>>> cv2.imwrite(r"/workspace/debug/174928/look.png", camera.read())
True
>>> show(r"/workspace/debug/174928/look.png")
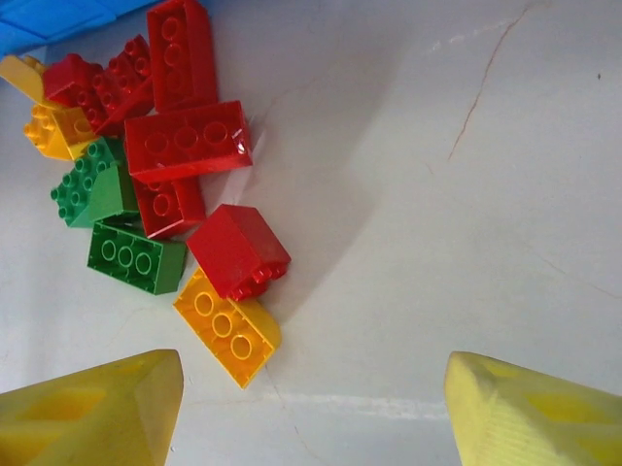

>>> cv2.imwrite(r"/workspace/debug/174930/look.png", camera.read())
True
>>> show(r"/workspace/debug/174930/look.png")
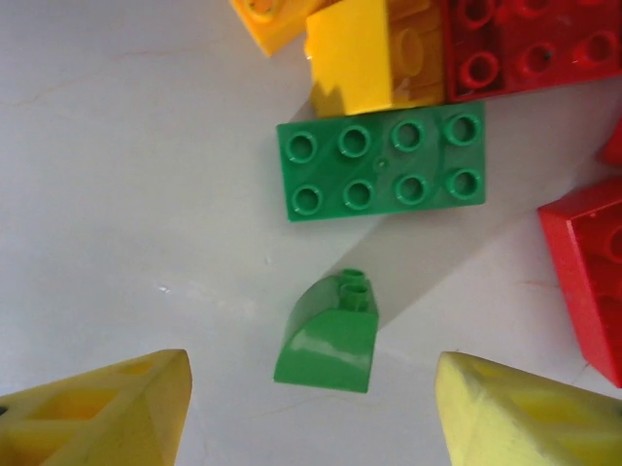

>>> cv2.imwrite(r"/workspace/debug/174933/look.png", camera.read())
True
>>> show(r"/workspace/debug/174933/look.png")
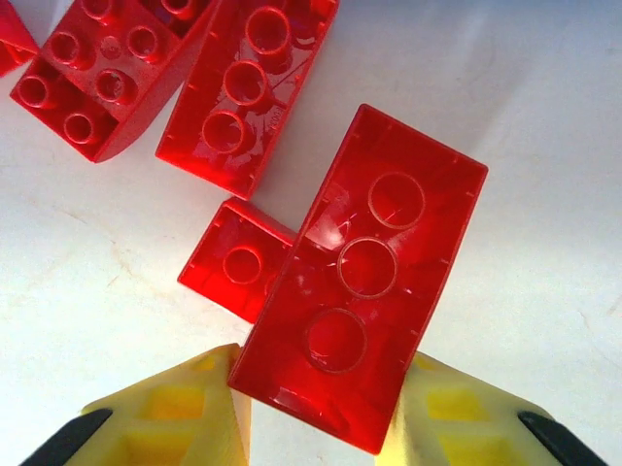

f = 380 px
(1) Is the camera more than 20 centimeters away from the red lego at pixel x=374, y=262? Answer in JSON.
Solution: {"result": false}
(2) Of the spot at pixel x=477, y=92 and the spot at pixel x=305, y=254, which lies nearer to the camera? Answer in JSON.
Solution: {"result": "spot at pixel x=305, y=254"}
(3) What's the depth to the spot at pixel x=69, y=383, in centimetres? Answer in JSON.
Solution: {"result_cm": 15.6}
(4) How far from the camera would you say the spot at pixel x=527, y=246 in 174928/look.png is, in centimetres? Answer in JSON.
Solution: {"result_cm": 16.3}
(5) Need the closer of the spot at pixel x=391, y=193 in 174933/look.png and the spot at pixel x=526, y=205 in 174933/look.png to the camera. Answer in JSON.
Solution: {"result": "spot at pixel x=391, y=193 in 174933/look.png"}
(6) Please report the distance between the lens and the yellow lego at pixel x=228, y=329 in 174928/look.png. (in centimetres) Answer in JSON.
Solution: {"result_cm": 20.9}
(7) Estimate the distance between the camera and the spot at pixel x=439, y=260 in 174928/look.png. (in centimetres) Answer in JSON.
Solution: {"result_cm": 17.9}
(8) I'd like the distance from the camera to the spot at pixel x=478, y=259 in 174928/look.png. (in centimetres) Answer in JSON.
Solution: {"result_cm": 17.2}
